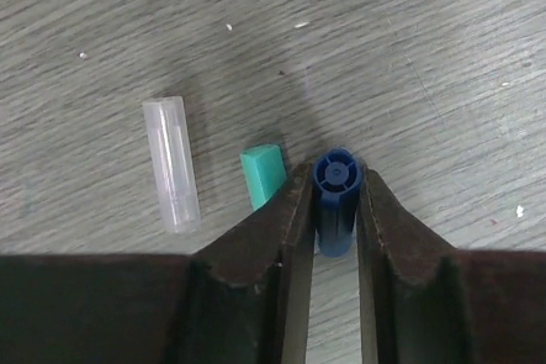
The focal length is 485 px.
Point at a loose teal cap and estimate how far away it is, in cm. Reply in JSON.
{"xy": [261, 173], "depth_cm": 14.2}
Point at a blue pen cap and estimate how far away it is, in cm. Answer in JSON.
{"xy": [337, 196], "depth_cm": 12.9}
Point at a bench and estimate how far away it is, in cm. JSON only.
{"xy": [501, 8], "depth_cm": 14.4}
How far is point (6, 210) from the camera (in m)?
0.154
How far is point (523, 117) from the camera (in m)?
0.150
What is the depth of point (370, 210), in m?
0.105
